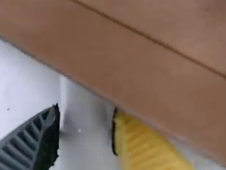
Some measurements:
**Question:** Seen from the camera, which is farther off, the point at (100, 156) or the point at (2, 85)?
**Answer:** the point at (2, 85)

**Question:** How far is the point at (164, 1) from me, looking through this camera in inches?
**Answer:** approx. 4.5 inches

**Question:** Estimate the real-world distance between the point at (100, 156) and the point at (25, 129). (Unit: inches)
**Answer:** approx. 1.2 inches

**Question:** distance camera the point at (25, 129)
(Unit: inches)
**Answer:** approx. 4.4 inches

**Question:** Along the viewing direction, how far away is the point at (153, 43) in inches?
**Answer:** approx. 4.5 inches

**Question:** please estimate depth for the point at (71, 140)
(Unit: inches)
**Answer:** approx. 4.9 inches

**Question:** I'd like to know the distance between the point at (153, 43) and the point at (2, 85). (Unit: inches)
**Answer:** approx. 3.1 inches

